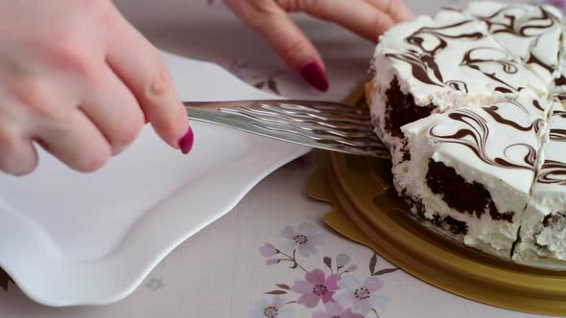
Question: Depth estimate for the slice of cake at (442, 72), please. (Unit: cm) Return JSON.
Answer: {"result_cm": 57.8}

Question: distance from camera to the metal cake server? (Unit: cm) Return JSON.
Answer: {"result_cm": 58.1}

Question: What distance is the surface at (233, 153) from the camera at? (Unit: cm) Return JSON.
Answer: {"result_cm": 58.9}

Question: From the camera, how far is the surface at (106, 183)? (Unit: cm) Return JSON.
Answer: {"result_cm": 56.9}

